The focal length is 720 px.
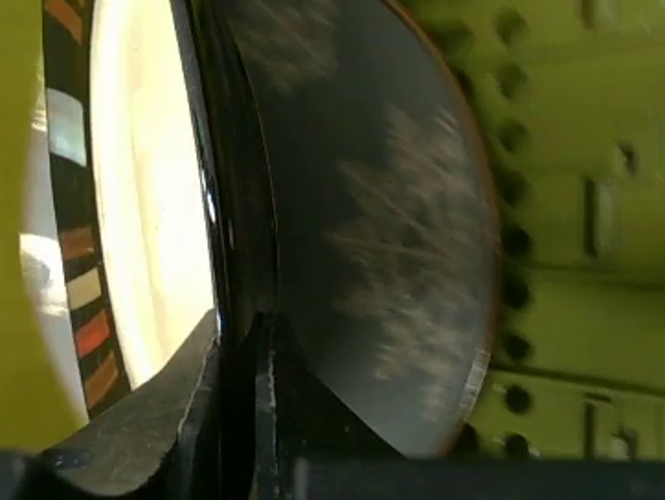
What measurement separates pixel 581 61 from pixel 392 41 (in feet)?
0.174

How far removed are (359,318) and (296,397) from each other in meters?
0.131

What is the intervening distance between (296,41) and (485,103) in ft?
0.200

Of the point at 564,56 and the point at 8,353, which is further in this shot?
the point at 8,353

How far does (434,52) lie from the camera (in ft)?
0.694

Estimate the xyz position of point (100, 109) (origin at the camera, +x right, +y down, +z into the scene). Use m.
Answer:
(-0.081, -0.049, 0.245)

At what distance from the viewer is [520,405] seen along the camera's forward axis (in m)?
0.221

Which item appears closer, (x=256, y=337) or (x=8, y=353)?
(x=256, y=337)

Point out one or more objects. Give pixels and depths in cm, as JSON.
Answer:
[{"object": "grey deer-patterned plate", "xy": [397, 238], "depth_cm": 22.1}]

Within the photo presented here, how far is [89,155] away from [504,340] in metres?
0.159

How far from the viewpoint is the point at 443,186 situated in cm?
21.6

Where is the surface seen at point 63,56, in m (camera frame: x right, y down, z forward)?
(-0.098, -0.070, 0.254)

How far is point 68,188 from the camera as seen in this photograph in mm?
274

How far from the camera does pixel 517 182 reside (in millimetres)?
214

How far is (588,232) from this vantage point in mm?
202

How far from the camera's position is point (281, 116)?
0.744 feet

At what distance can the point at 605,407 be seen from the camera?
0.204 meters

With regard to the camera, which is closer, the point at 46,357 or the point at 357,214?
the point at 357,214
